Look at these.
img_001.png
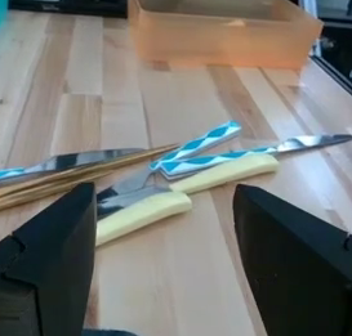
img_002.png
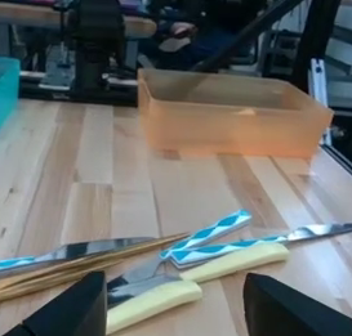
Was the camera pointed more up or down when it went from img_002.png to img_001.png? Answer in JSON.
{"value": "down"}
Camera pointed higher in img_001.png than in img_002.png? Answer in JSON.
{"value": "no"}
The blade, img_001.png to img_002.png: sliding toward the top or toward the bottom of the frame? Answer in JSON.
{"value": "toward the bottom"}
